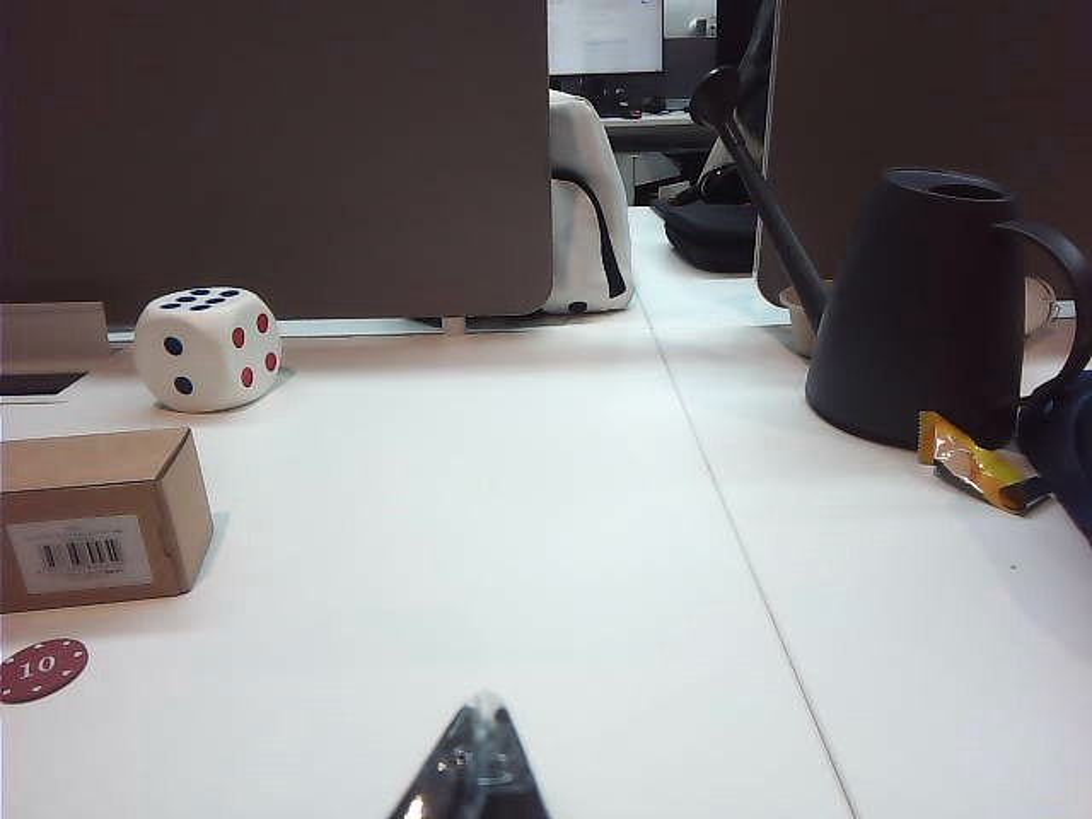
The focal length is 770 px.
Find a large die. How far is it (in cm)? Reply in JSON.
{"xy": [207, 345], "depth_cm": 58.9}
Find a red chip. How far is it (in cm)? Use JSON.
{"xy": [40, 669], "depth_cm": 35.0}
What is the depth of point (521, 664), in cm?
34.9
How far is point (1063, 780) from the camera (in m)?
0.288
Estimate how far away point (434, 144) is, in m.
0.703
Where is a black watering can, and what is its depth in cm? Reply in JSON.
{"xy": [918, 323], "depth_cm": 51.0}
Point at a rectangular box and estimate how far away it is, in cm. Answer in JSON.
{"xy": [108, 519], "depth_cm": 38.0}
